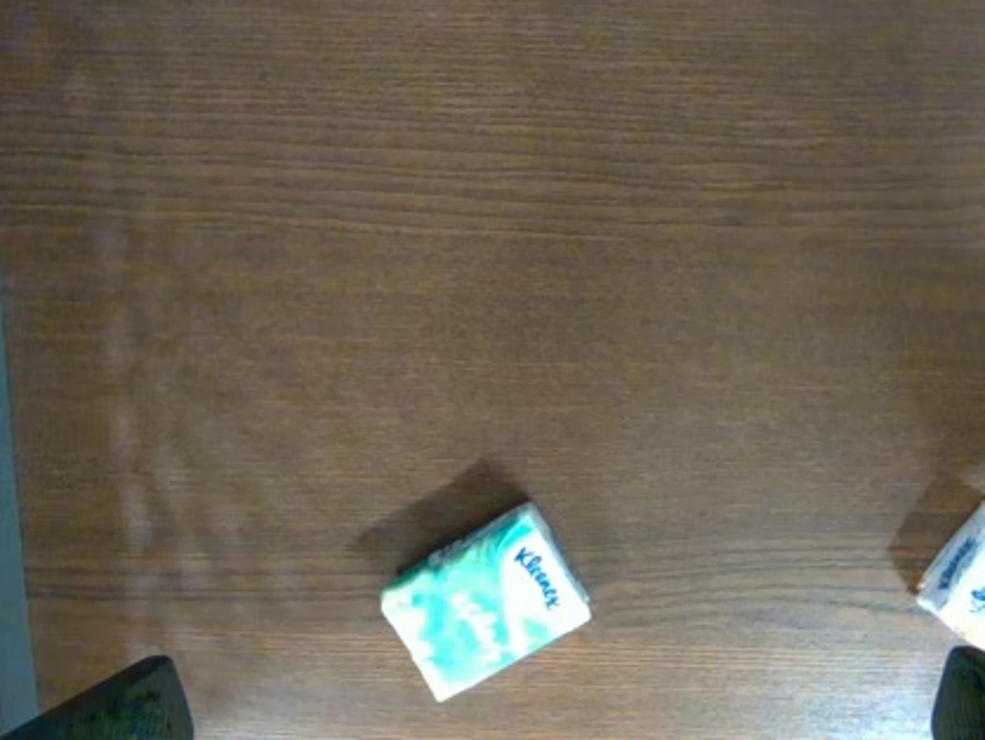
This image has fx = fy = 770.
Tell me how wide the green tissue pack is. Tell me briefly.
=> About 7.4 centimetres across.
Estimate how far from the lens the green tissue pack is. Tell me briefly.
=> It's 31.2 centimetres away.
